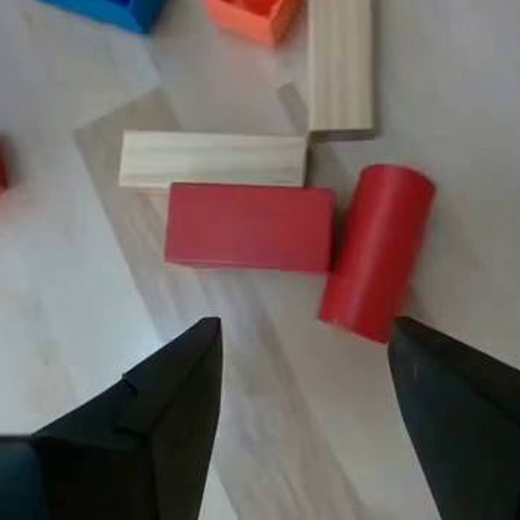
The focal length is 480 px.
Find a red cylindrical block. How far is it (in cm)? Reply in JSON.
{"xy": [377, 252], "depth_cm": 16.7}
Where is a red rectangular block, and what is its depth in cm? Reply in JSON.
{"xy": [248, 228], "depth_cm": 17.3}
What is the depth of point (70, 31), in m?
0.220
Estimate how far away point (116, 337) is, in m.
0.205
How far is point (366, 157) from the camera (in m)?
0.199
